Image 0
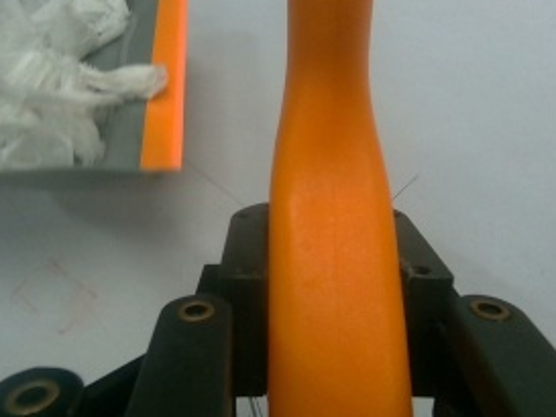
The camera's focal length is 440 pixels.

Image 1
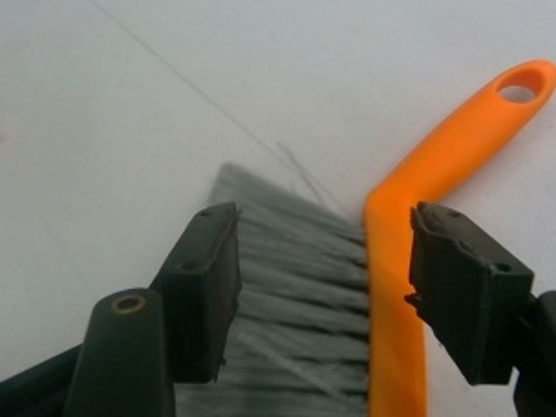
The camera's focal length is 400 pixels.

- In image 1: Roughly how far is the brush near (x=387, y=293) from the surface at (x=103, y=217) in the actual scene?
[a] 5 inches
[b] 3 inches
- a
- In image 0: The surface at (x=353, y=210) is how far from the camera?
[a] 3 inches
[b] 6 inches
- a
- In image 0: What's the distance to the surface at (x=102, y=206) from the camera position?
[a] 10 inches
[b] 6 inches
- a
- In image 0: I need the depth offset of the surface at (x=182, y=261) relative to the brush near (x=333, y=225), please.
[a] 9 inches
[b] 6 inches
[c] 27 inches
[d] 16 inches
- b
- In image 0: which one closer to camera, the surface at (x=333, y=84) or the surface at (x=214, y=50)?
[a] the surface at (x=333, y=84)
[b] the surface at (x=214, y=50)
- a
